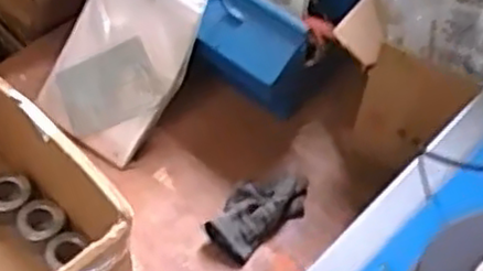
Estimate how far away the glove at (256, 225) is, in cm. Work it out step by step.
Endpoints: (219, 248), (304, 178)
Real span ≈ 14.7 cm
Span in the image = √((304 − 219)² + (248 − 178)²) = 110 px
Focal length ≈ 770 px
Distance from the camera = focal length × real span / span in the image = 770 × 14.7 / 110 = 102.9 cm
